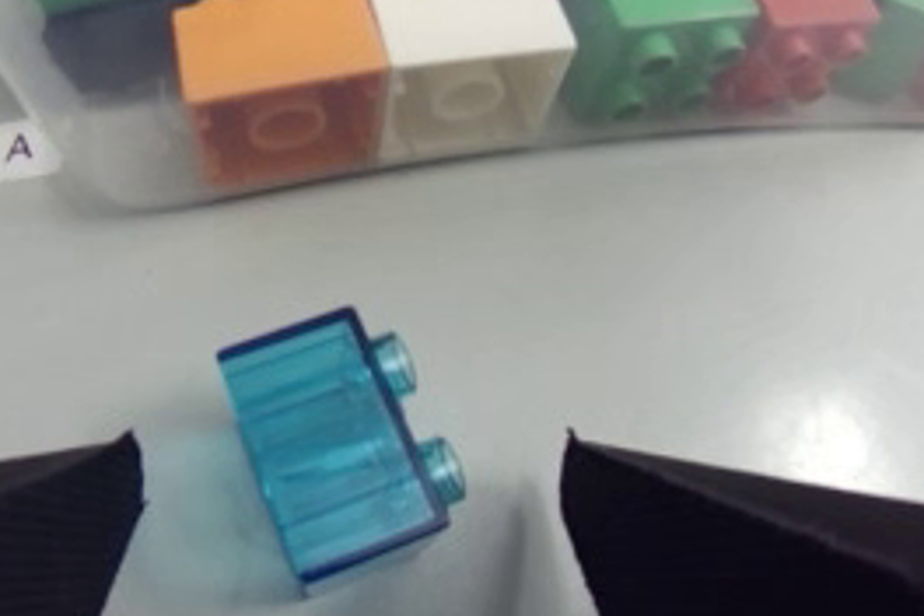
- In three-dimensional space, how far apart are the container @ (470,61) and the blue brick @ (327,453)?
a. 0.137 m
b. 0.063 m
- b
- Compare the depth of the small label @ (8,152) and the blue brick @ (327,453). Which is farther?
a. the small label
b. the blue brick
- a
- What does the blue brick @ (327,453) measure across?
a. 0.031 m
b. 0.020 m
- b
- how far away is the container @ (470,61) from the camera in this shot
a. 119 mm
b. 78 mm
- a
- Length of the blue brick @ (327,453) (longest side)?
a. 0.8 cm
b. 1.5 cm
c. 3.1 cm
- c
